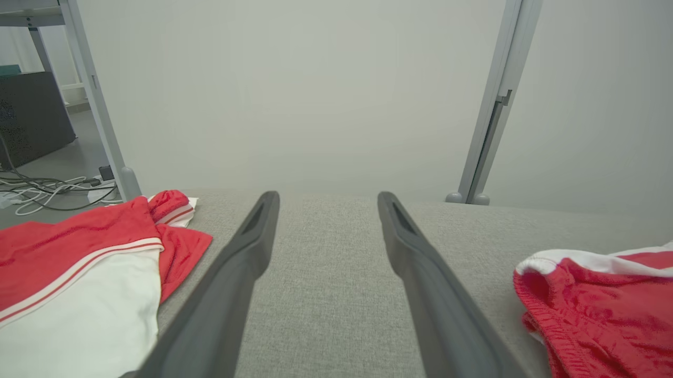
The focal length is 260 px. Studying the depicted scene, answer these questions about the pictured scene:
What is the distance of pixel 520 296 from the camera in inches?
7.39

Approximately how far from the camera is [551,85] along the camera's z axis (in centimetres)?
53.8

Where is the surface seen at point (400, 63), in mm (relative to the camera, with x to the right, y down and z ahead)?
(140, -262, 560)

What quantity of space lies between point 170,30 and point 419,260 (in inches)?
29.77

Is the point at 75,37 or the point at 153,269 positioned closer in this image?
the point at 153,269

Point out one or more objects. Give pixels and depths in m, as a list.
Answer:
- red shorts (604, 314): 0.176 m
- grey post (495, 105): 0.587 m

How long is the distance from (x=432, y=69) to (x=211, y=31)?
506 millimetres

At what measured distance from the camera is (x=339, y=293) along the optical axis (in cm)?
23.0

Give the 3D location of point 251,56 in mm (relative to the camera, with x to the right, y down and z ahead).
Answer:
(-197, -292, 588)

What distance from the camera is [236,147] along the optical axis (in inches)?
27.34

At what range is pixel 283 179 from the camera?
721 millimetres

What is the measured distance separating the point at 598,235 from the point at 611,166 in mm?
443

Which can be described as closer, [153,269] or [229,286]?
[229,286]

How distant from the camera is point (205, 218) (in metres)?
0.339

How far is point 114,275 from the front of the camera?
0.214 m

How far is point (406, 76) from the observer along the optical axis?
569 mm

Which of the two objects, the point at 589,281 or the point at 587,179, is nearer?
the point at 589,281

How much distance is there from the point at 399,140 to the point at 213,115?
48.1 cm
